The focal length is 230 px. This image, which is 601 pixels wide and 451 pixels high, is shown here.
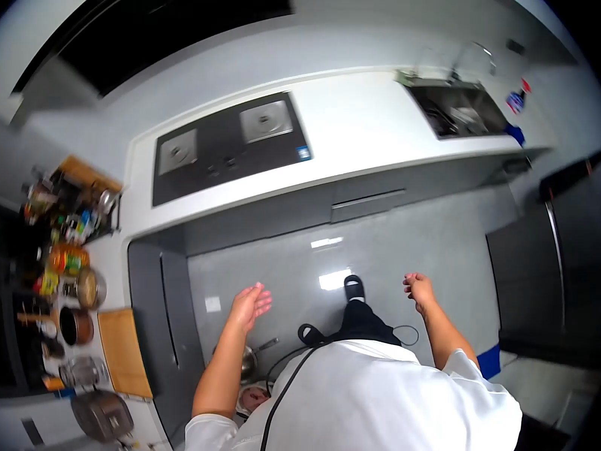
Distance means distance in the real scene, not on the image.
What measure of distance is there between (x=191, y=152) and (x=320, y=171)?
23.77 inches

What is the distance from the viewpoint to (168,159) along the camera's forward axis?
0.93 metres

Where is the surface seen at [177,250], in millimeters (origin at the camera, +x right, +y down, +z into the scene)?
(-884, 175, 1490)

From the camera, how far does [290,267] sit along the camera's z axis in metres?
1.52

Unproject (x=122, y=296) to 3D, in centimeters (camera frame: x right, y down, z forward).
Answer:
(-82.9, 32.6, 80.4)

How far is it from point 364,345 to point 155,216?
0.95 metres

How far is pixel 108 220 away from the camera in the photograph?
2.960 ft

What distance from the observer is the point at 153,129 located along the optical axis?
1005 mm

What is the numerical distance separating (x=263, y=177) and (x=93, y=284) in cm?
96.3

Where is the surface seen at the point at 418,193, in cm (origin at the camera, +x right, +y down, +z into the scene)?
(80.8, -22.5, 141.8)

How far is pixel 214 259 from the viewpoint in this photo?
1627 millimetres

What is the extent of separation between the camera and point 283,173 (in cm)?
89.8

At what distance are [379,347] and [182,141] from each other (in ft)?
3.70

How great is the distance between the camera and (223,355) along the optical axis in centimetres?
43.5

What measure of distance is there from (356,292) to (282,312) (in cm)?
51.7

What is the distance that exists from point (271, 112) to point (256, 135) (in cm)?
14.3

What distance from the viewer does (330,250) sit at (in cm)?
152.9

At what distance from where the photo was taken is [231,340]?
467 millimetres
